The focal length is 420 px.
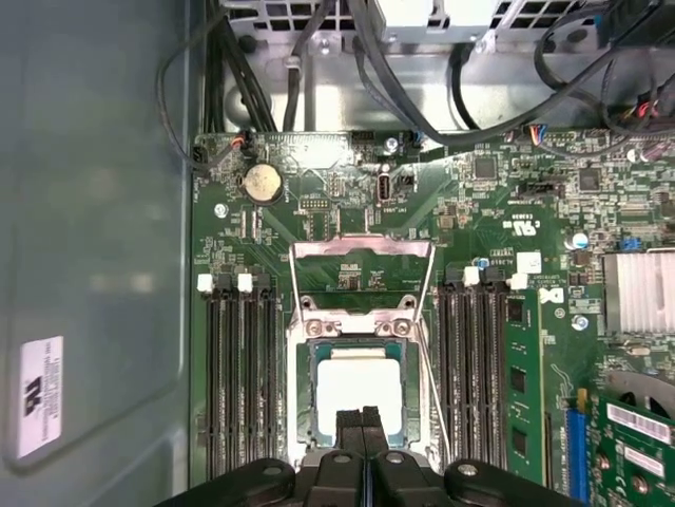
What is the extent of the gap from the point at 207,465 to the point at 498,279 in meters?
0.180

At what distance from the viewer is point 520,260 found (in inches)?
8.97

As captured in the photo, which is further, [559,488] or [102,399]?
[559,488]

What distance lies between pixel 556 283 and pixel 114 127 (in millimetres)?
225

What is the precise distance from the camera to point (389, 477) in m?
0.097

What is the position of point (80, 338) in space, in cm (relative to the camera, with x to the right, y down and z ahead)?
(-8.2, 2.6, 13.4)

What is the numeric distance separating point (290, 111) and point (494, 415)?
0.669 ft

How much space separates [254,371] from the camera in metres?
0.221

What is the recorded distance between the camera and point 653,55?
224 millimetres

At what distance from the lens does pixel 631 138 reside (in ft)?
0.759

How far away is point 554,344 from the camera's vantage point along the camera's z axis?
0.737 ft

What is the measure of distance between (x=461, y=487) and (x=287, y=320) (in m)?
0.141

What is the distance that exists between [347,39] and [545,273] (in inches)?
6.95

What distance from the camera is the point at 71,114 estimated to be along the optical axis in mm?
130

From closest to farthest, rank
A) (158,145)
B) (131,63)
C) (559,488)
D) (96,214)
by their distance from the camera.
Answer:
(96,214), (131,63), (158,145), (559,488)

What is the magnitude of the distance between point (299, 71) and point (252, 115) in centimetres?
4.0

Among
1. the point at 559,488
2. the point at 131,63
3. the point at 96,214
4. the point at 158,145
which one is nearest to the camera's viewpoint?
the point at 96,214

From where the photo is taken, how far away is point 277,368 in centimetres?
22.3

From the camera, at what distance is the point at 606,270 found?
224mm

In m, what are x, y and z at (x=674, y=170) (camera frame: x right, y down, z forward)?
(0.189, -0.049, 0.230)

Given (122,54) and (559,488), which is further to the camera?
(559,488)

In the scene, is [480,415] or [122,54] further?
[480,415]

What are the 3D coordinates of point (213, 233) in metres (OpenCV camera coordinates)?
(-0.067, -0.013, 0.230)
